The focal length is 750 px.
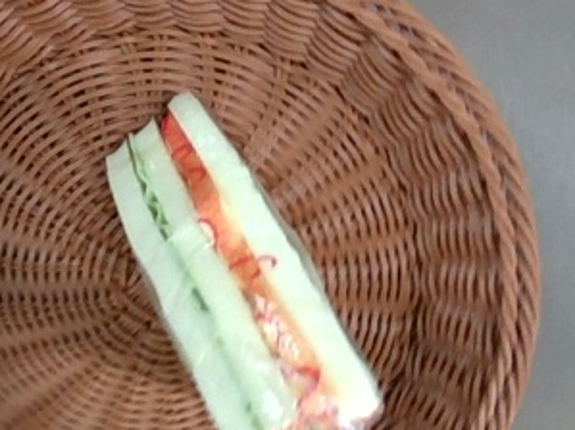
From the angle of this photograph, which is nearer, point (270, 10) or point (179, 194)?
point (179, 194)

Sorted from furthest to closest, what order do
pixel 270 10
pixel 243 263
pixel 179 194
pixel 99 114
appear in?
pixel 99 114 → pixel 270 10 → pixel 179 194 → pixel 243 263

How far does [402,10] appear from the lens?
27.4 cm

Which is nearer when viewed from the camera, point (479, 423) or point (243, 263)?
point (243, 263)

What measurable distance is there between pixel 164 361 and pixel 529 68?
20.9cm

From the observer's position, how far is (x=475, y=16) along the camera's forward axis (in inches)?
13.15

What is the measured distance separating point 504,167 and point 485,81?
6.9cm

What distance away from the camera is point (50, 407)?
1.088 feet

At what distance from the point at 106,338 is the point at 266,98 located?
0.412 ft

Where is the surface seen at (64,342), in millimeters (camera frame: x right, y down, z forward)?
(-99, 57, 326)

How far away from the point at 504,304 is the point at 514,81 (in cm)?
10.8

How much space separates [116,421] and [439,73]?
206 mm

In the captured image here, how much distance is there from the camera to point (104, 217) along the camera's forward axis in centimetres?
31.5

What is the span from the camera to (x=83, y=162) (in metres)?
0.316

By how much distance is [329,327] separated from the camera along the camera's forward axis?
0.234 m

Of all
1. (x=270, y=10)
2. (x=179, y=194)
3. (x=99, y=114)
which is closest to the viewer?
(x=179, y=194)

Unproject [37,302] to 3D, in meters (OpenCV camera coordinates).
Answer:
(-0.110, 0.038, 0.322)

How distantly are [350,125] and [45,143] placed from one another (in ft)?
0.428

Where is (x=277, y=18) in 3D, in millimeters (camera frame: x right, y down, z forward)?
(-4, -77, 293)

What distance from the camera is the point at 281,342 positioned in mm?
229

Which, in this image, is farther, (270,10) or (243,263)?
(270,10)

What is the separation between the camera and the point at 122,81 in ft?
1.024

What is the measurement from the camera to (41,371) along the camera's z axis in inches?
12.94
